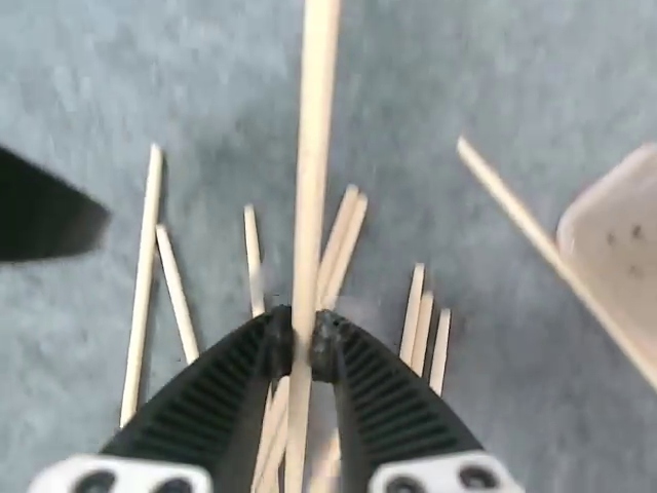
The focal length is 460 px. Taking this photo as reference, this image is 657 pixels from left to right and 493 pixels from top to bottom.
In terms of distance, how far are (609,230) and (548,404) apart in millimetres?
81

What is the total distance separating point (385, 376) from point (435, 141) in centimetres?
14.3

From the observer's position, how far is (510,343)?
20.9 cm

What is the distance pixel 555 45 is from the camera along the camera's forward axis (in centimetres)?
22.2

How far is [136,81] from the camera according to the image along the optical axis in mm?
216

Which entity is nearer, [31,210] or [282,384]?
[31,210]

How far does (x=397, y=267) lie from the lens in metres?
0.211

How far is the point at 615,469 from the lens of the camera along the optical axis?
204mm

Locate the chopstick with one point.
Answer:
(313,153)

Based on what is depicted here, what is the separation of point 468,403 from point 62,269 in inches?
7.51

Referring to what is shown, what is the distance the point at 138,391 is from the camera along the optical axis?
20.4cm

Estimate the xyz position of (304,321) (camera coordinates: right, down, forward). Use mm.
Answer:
(-9, 20, 122)

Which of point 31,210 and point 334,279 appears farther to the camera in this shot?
point 334,279

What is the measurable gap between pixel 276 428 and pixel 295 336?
9.4 centimetres

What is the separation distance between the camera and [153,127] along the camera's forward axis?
214 mm

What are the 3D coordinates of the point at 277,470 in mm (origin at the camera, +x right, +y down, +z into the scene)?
(-26, 96, 199)

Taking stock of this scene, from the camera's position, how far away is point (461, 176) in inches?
8.47
